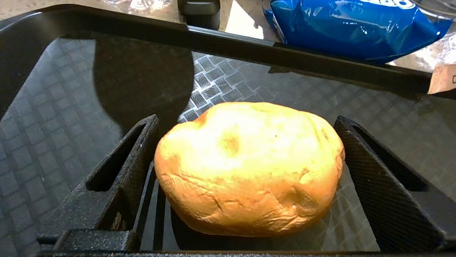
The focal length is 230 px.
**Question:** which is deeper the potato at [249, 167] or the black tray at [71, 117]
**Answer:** black tray

